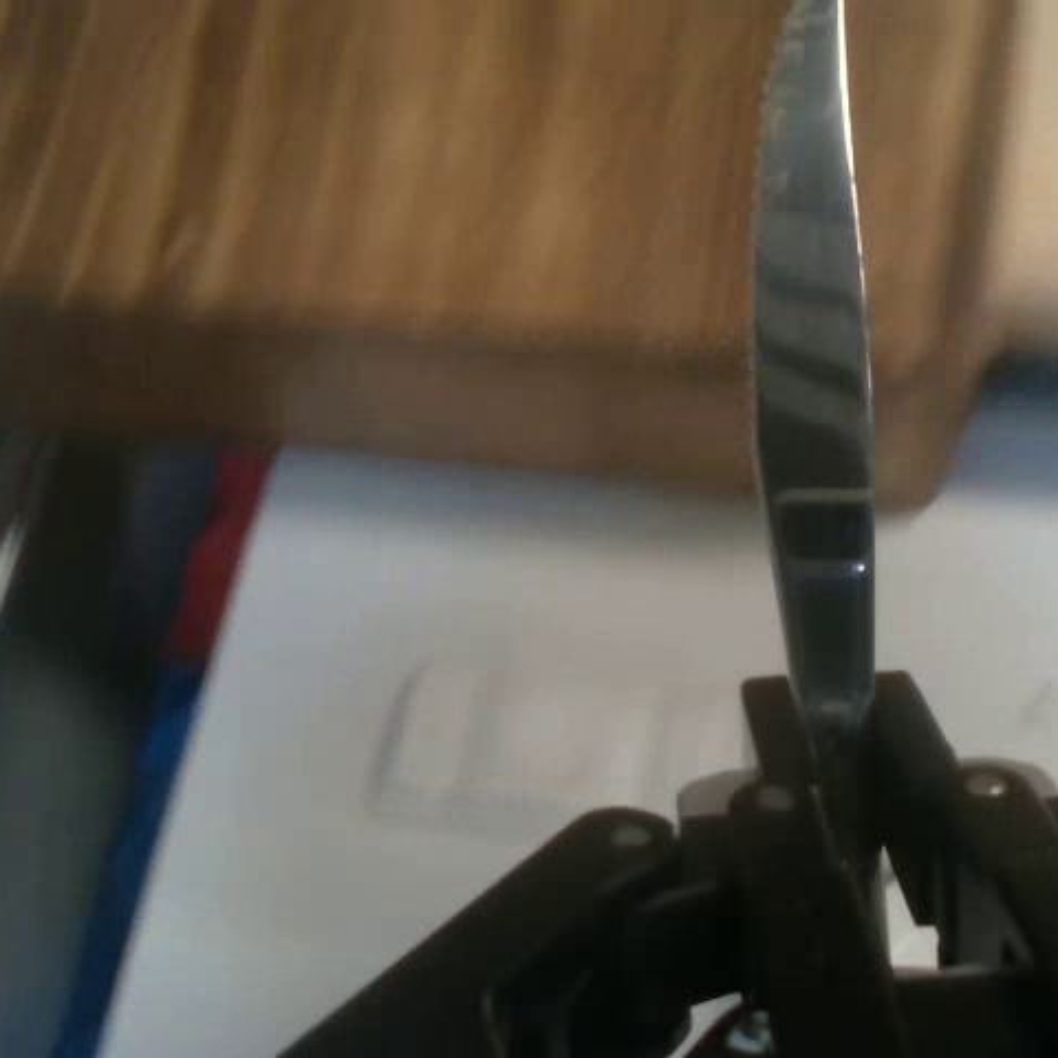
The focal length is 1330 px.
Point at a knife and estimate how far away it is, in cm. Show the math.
Pixel: (807, 419)
Edges: (757, 428), (874, 421)
Apparent size = √((874 - 757)² + (428 - 421)²) = 117 px
Real size ≈ 1.4 cm
Depth = focal length · real size / apparent size = 1330 · 1.4 / 117 = 15.9 cm
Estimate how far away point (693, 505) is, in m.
0.455
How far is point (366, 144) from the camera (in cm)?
37.3
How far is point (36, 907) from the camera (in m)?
0.654
